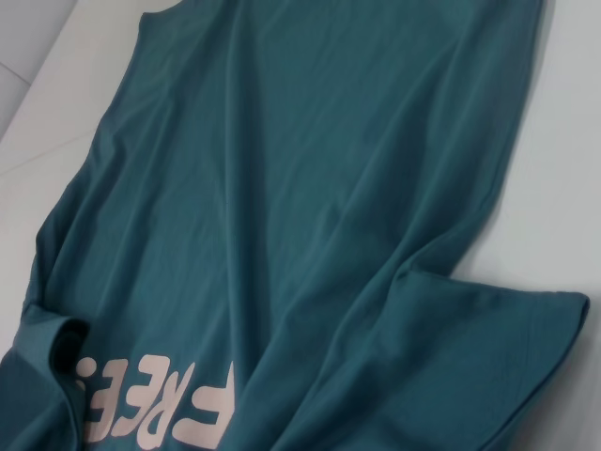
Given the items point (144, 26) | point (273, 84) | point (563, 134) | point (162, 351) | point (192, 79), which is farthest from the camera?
point (144, 26)

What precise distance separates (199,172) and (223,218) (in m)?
0.071

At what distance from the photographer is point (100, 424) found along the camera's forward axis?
364 millimetres

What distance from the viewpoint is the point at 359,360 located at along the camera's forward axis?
258mm

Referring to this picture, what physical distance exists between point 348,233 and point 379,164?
4.5 centimetres

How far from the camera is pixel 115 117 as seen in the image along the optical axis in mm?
620

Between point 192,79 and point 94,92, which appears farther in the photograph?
point 94,92

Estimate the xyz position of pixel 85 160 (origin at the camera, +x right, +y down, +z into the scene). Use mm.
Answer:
(-235, -72, 612)

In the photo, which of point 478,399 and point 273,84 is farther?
point 273,84

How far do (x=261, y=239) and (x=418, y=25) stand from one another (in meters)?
0.168

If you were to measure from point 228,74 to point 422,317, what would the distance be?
1.020 ft

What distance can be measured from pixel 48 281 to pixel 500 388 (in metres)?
0.408

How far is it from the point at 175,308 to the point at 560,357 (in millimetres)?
246

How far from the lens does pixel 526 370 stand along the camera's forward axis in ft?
0.703

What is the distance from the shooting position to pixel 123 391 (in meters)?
0.366

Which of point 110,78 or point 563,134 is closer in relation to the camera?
point 563,134

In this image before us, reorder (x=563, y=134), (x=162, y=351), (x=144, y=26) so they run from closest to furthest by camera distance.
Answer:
(x=563, y=134)
(x=162, y=351)
(x=144, y=26)

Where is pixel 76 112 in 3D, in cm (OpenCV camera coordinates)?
(-29.8, -15.0, 74.6)

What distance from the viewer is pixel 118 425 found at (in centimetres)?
35.1

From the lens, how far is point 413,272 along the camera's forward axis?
26.3cm

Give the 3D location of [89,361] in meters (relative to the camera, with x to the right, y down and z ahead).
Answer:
(-0.152, 0.094, 0.404)

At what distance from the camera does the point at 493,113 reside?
0.286 metres

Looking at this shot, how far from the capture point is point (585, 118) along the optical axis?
256 millimetres
